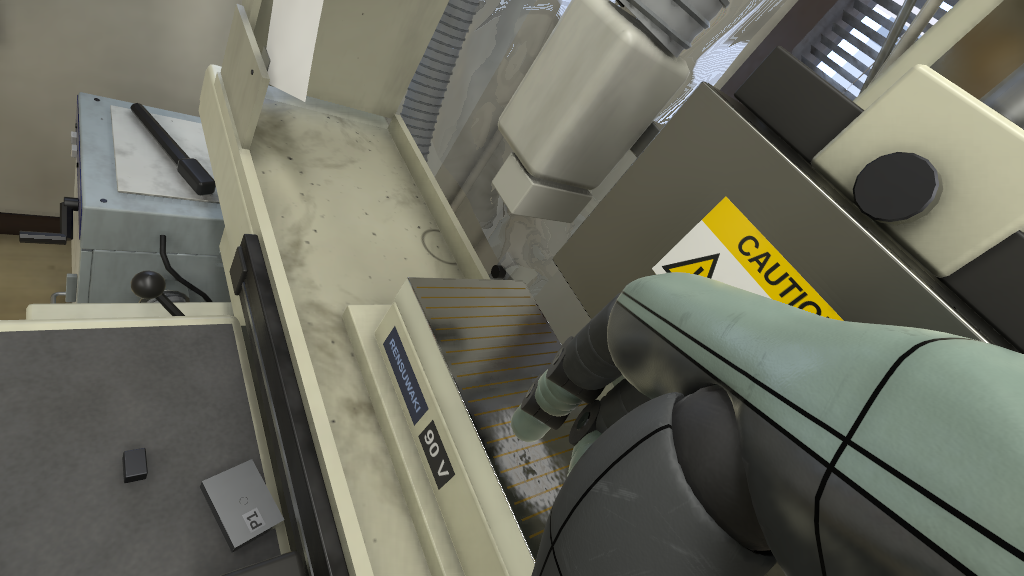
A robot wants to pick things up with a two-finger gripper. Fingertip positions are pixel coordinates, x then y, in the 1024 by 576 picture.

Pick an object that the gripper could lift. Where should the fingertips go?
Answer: [[103, 473], [162, 462]]

